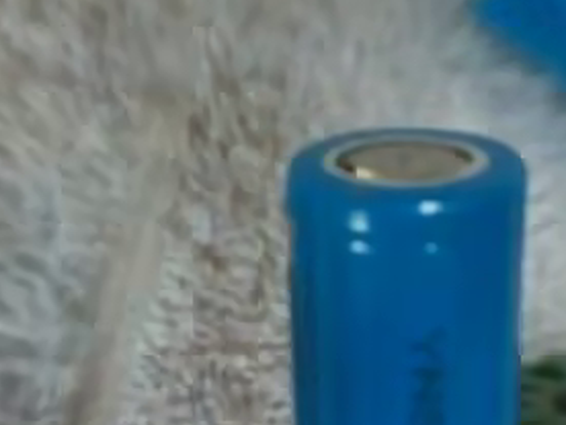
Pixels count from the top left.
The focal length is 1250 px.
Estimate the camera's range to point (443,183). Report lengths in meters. 0.07 meters.
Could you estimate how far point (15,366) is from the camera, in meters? 0.16 meters.
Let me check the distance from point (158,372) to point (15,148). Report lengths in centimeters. 3 centimeters.
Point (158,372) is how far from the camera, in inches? 6 inches.
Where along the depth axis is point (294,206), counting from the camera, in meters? 0.08 meters.
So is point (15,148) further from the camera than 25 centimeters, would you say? No.
